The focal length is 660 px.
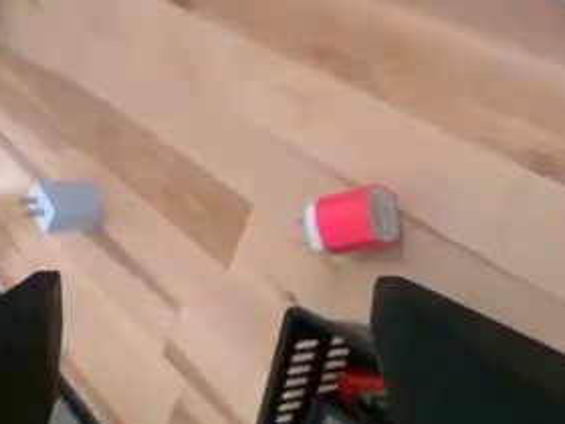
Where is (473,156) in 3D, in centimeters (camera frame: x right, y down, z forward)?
(8.4, -2.5, 31.7)

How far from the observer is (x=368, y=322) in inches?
13.92

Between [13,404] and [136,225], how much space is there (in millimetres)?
396

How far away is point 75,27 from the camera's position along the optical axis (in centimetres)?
50.4

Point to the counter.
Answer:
(461, 85)

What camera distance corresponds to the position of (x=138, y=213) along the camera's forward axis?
0.463 metres

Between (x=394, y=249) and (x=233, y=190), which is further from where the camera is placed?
(x=233, y=190)

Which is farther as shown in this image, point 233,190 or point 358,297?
point 233,190

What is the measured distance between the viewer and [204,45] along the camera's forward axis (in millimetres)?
417

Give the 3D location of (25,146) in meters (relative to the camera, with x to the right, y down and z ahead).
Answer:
(-0.229, -0.058, 0.557)

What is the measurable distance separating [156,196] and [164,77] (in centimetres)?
8.2

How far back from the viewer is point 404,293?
10.3 cm

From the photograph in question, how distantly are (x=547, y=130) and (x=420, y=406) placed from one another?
22.9 cm

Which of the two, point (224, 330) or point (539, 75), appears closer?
point (539, 75)

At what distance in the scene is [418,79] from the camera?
33.1cm

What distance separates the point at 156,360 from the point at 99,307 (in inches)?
2.80

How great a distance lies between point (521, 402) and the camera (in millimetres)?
76

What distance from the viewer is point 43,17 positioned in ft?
1.750
